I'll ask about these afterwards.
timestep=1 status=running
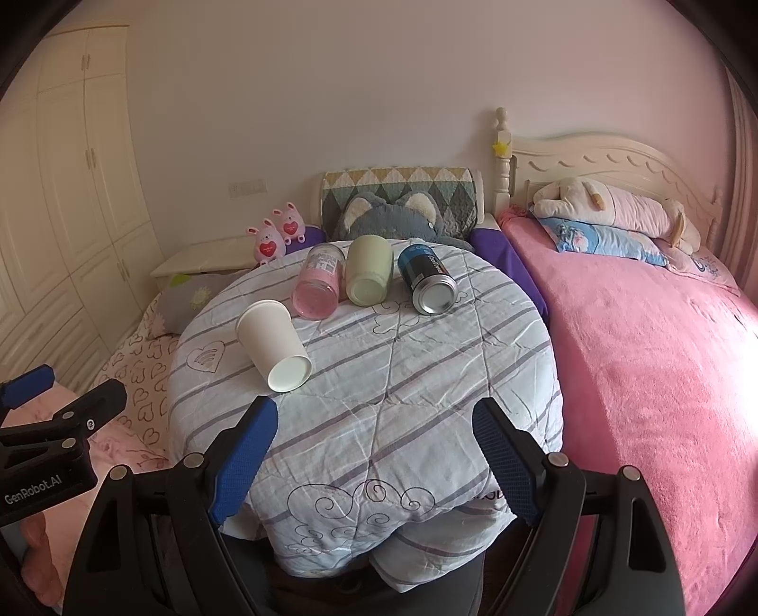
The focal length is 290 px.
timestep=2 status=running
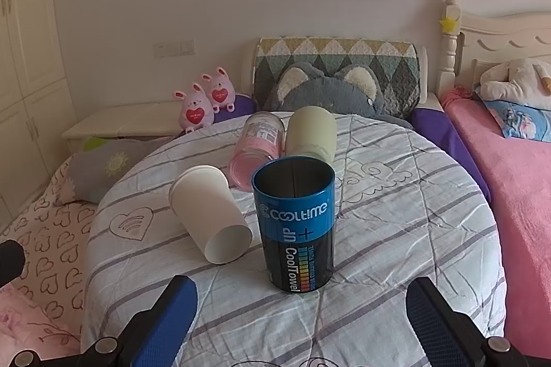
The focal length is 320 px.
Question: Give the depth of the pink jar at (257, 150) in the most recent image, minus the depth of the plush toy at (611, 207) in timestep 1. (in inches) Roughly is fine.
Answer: -18

